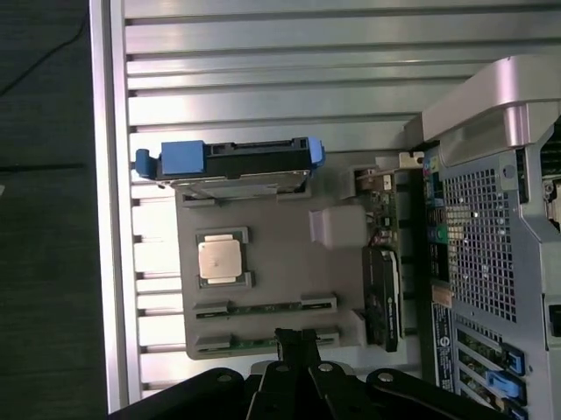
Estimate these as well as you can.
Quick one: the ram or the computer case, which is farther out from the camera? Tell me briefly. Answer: The ram.
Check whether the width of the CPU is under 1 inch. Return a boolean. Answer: false
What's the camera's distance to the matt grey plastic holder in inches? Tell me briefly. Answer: Roughly 14.5 inches from the viewpoint.
